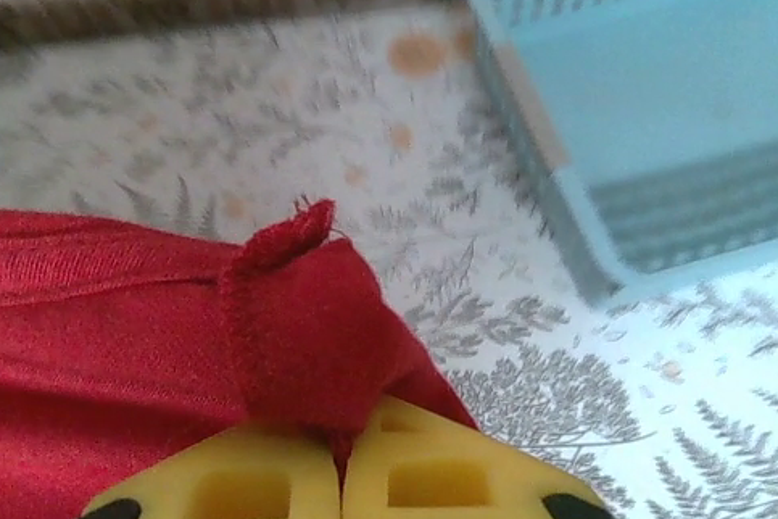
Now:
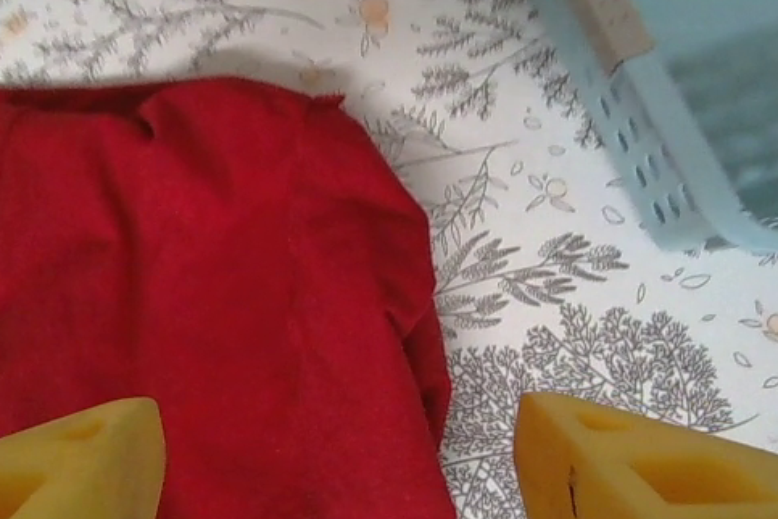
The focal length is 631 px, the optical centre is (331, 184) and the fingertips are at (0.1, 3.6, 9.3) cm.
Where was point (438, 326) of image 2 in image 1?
[429, 354]
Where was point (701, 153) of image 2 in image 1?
[595, 224]
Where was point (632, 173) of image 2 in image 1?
[570, 254]
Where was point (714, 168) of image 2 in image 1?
[604, 236]
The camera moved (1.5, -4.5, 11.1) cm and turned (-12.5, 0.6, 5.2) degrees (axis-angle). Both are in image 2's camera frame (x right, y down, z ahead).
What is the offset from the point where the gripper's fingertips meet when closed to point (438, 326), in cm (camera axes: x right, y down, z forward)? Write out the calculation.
In image 1: (429, 354)
Lens distortion: small
Corrected for the turn = (429, 354) rotated by (12.5, -0.6, -5.2) degrees = (428, 204)
Disparity in y = 204 − 326 = -122 px
Pixels from centre = 204 − 184 = 20 px
Depth = (focal length × move down − pixels from centre × move ahead) ÷ disparity = (631 × (-4.5) − 20 × 11.1) ÷ (-122) = (-2839.5 − 222) ÷ (-122) = -3061.5 ÷ (-122) = 25.1 cm
Right of the camera = (x − centre x) × depth ÷ focal length = (438 − 331) × 25.1 ÷ 631 = 4.3 cm
Down from the camera = (y − centre y) × depth ÷ focal length = (326 − 184) × 25.1 ÷ 631 = 5.6 cm
Offset = (right, down, depth) − fingertips = (4.3, 5.6, 25.1) − (0.1, 3.6, 9.3) = (4.2, 2.0, 15.8) cm
Is that point where the fingertips would close? no
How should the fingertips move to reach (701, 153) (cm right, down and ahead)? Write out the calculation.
In image 1: (595, 224)
Lens distortion: small
Corrected for the turn = (595, 224) rotated by (12.5, -0.6, -5.2) degrees = (587, 62)
Disparity in x = 587 − 701 = -114 px
Pixels from centre = 587 − 331 = 256 px
Depth = (focal length × move right − pixels from centre × move ahead) ÷ disparity = (631 × 1.5 − 256 × 11.1) ÷ (-114) = (946.5 − 2841.6) ÷ (-114) = -1895.1 ÷ (-114) = 16.6 cm
Right of the camera = (x − centre x) × depth ÷ focal length = (701 − 331) × 16.6 ÷ 631 = 9.7 cm
Down from the camera = (y − centre y) × depth ÷ focal length = (153 − 184) × 16.6 ÷ 631 = -0.8 cm
Offset = (right, down, depth) − fingertips = (9.7, -0.8, 16.6) − (0.1, 3.6, 9.3) = (9.6, -4.4, 7.3) cm
Is that point where the fingertips would close? no
